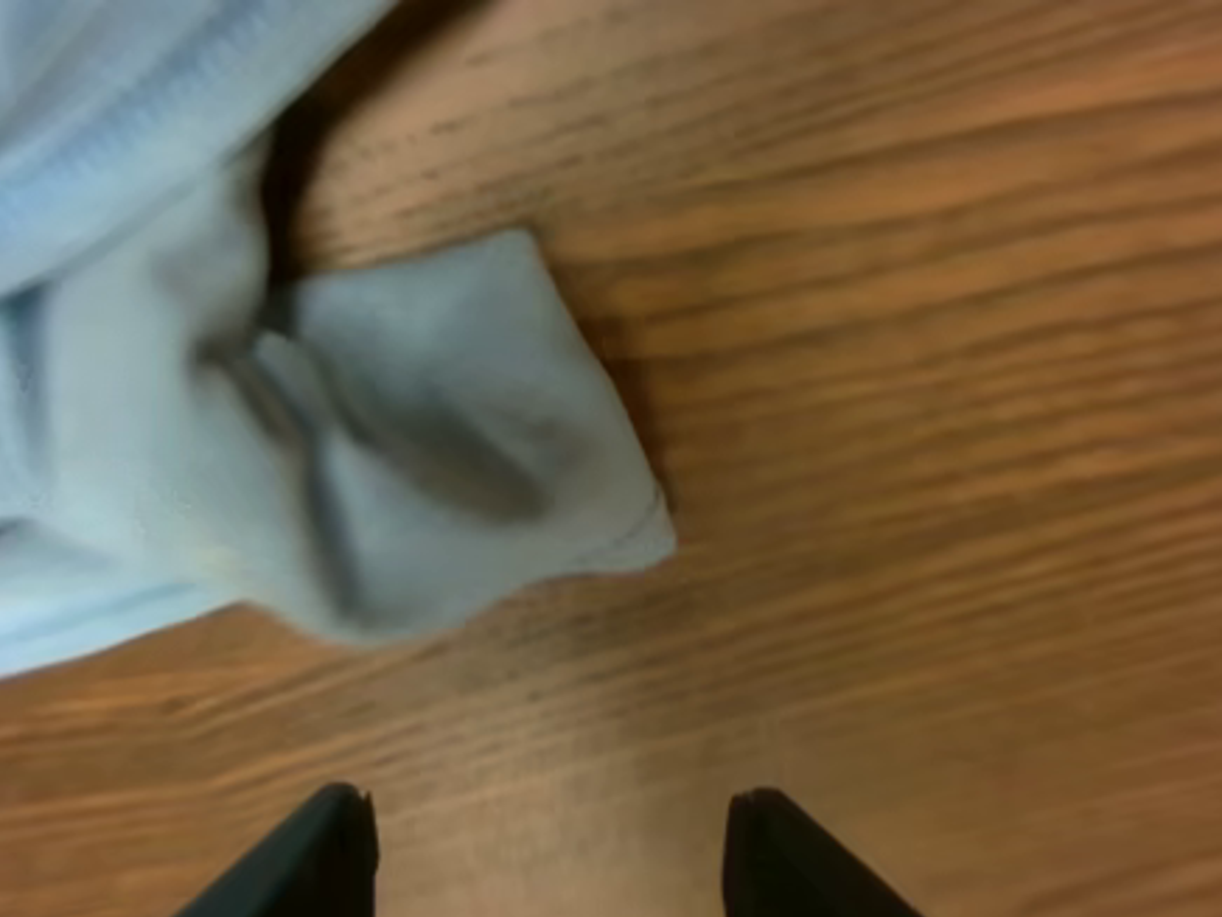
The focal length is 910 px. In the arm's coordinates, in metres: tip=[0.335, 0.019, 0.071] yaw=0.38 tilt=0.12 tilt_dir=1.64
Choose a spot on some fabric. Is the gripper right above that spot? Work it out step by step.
Fabric: pixel (23, 450)
Going straight down, the gripper lands at: (532, 561)
Error right in the picture ≈ -0.089 m
Error up in the picture ≈ 0.023 m
Picture right, in the arm's axes = (cos(yaw), sin(yaw)) = (cos(0.38), sin(0.38)) = (0.929, 0.371)
Picture up, in the arm's axes = (-sin(yaw), cos(yaw)) = (-0.371, 0.929)
Move = error right * picture right + error up * picture up = -0.089 * (0.929, 0.371) + 0.023 * (-0.371, 0.929) = (-0.091, -0.012) m
Target = tip + move = (0.335, 0.019) + (-0.091, -0.012) = (0.244, 0.007) m
Length of the move = sqrt((-0.091)^2 + (-0.012)^2) = 0.092 m
Lined up (within 0.02 m)? 0.092 >= 0.02, so no
